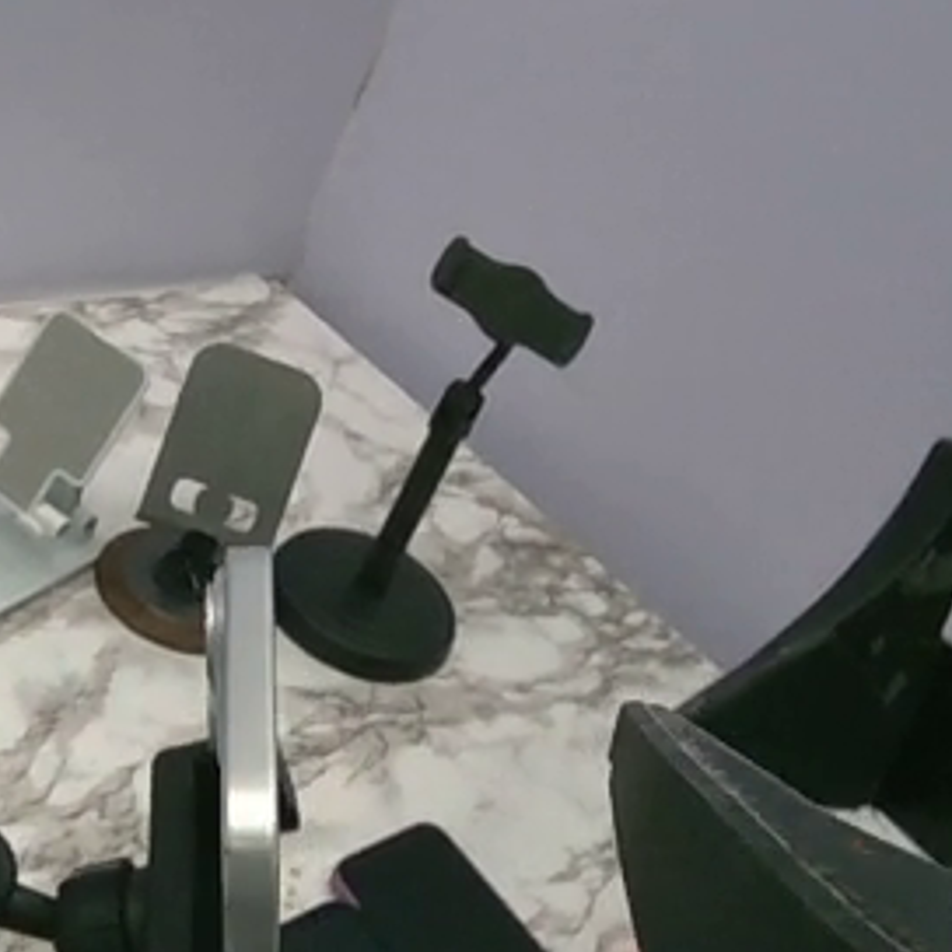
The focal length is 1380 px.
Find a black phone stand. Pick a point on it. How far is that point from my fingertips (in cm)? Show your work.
Where the fingertips would meet: pixel (253, 737), depth ≈ 14.9 cm
Black phone stand: pixel (362, 607), depth ≈ 75.4 cm
Forward = object depth - fingertip depth = 75.4 - 14.9 = 60.5 cm
Right of the fingertips ≈ 3.2 cm
Down from the fingertips ≈ 0.5 cm
Distance = sqrt(forward^2 + right^2 + down^2) = sqrt(60.5^2 + 3.2^2 + 0.5^2) = 60.6 cm
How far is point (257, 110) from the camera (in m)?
0.94
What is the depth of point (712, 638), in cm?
90.5
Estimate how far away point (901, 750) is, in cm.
36.1
